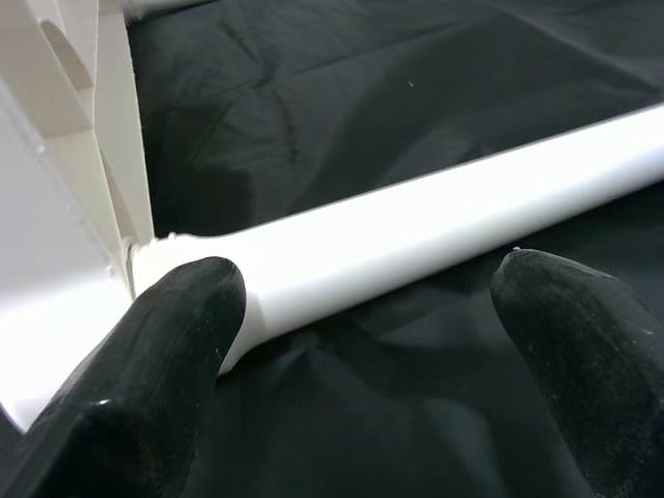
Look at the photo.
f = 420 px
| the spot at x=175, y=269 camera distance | 3.3 inches |
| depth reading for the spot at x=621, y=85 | 10.3 inches |
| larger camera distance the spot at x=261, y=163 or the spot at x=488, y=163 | the spot at x=261, y=163 |
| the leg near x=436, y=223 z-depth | 5.3 inches |
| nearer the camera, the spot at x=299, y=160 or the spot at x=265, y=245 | the spot at x=265, y=245 |
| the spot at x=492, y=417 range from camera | 4.7 inches |
